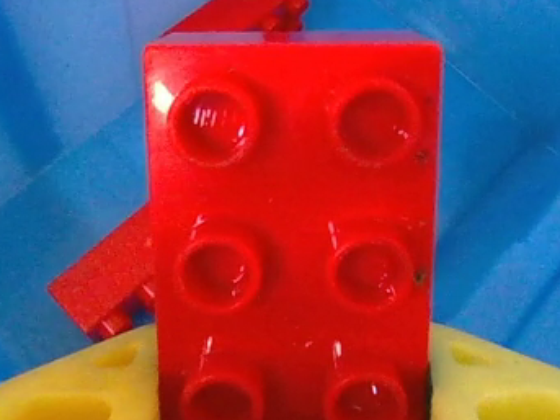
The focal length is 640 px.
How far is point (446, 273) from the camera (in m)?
0.18
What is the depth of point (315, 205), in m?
0.07
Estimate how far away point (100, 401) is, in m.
0.07
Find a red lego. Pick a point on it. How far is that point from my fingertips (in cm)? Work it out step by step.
Where the fingertips would meet: at (291, 363), depth: about 9.3 cm
Red lego: at (294, 142), depth: about 6.9 cm
Forward = object depth - fingertip depth = 6.9 - 9.3 = -2.4 cm
Right of the fingertips: about 0.0 cm
Down from the fingertips: about -3.3 cm
Distance = sqrt(forward^2 + right^2 + down^2) = sqrt((-2.4)^2 + 0.0^2 + (-3.3)^2) = 4.1 cm
